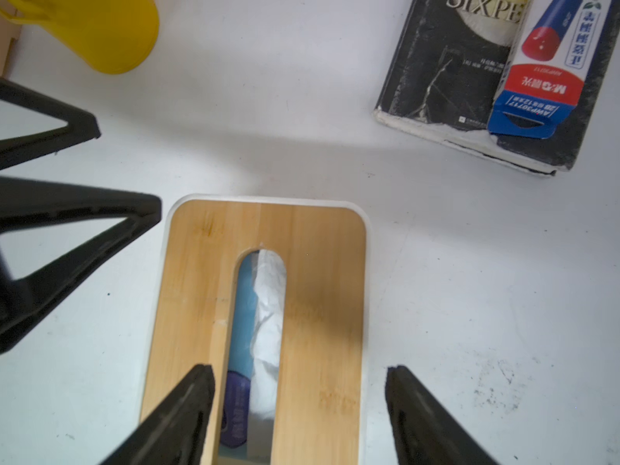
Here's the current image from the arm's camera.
The scene depth at the spot at pixel (480, 18) is 0.220 meters.
From the lens, the spot at pixel (443, 33) is about 0.221 meters away.
Comparing the spot at pixel (79, 418) and the spot at pixel (558, 90), the smaller distance from the camera belongs to the spot at pixel (558, 90).
The straight-line distance between the spot at pixel (571, 86) and the spot at pixel (403, 193) is 0.127 meters.
Looking at the spot at pixel (176, 283) and the spot at pixel (571, 86), the camera sits closer to the spot at pixel (176, 283).
